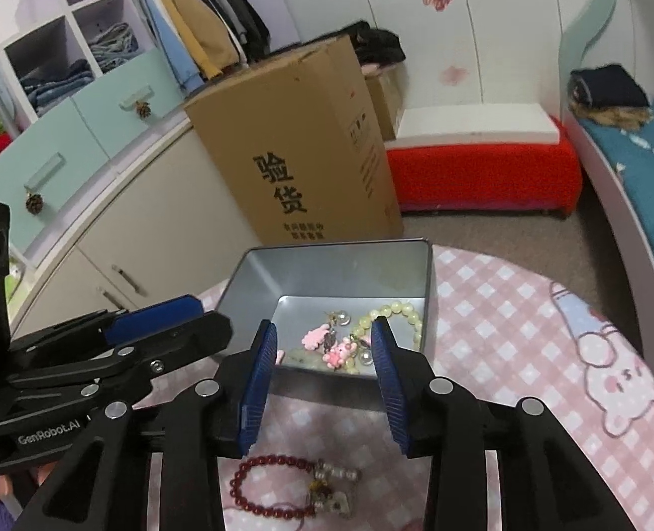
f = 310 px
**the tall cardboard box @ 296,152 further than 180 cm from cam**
no

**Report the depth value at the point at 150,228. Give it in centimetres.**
around 74.7 cm

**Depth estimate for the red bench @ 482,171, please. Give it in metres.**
around 1.004 m

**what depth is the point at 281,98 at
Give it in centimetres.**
around 65.5 cm

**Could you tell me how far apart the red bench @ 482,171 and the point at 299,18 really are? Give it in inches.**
around 39.8 in

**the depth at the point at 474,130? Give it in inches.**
around 37.8 in

